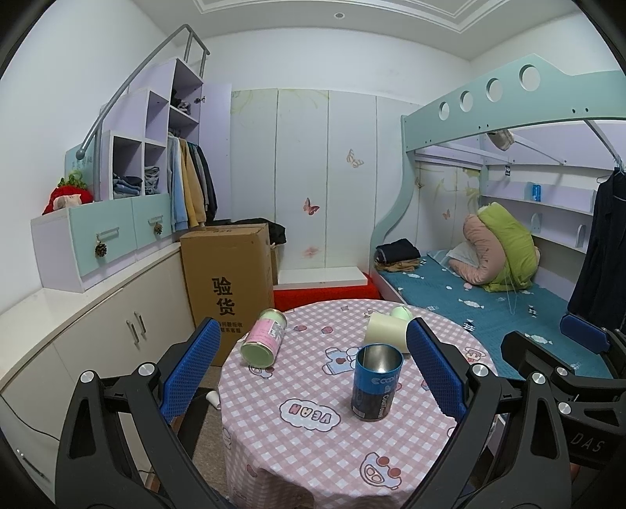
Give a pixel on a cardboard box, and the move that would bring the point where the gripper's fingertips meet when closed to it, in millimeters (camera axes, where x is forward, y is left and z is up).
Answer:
(227, 274), offset (1037, 437, -81)

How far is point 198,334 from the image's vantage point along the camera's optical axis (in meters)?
0.092

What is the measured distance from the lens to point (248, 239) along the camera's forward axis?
1.122 m

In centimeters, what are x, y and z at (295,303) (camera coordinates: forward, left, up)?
(159.8, 11.7, -34.9)

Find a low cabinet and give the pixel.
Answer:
(78, 313)

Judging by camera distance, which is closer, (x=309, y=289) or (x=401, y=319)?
(x=401, y=319)

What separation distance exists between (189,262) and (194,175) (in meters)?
0.553

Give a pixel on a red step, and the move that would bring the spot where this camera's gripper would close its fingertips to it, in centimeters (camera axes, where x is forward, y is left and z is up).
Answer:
[325, 292], offset (147.8, -8.1, -23.7)

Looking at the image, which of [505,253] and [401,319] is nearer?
[401,319]

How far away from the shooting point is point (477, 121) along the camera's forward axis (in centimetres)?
85.3

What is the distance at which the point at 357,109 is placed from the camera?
1669mm

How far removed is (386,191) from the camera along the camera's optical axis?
1858mm

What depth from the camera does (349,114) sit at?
167.5cm

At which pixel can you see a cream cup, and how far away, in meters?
[385, 328], 0.444 meters

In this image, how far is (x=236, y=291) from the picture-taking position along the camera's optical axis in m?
1.197

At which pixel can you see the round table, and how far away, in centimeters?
[313,450], 24.6 centimeters

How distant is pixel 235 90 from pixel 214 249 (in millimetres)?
1357

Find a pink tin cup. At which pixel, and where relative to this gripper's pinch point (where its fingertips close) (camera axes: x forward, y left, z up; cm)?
(264, 339), offset (29.3, 9.1, -12.9)

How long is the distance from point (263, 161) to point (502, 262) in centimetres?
186.5

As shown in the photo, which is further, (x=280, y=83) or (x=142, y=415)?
(x=280, y=83)

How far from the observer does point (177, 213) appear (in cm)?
118.6

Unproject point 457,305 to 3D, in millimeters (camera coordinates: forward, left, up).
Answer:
(1165, -822, -305)

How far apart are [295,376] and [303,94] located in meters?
1.903
